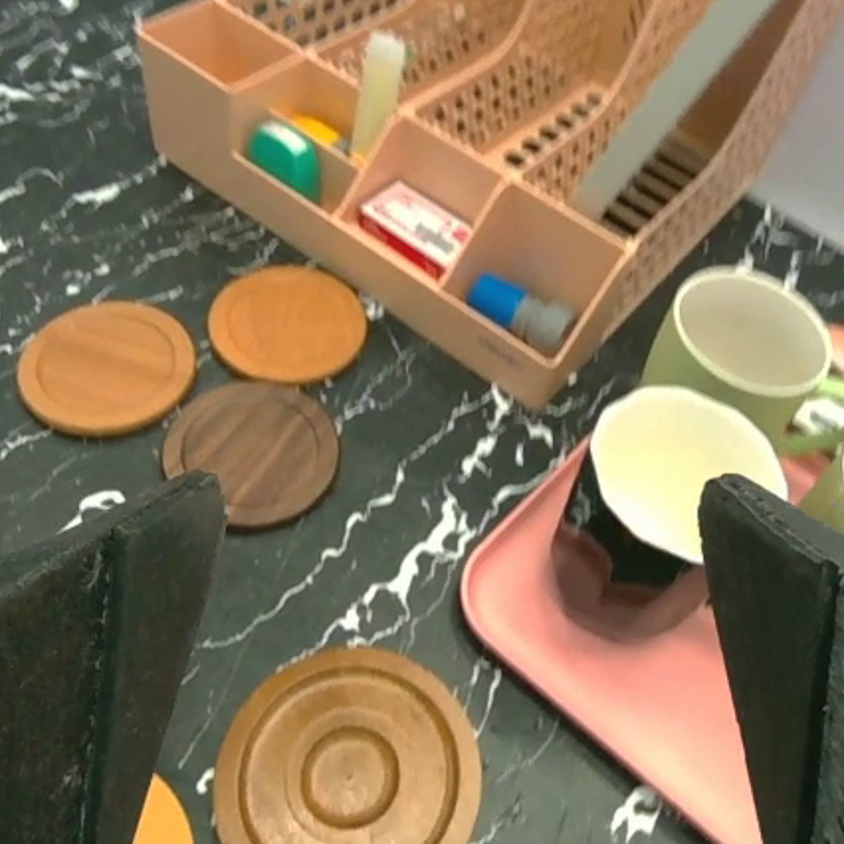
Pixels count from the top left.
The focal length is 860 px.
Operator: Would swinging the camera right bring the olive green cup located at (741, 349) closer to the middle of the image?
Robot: Yes
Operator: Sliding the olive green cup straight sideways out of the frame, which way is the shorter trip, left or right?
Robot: Right
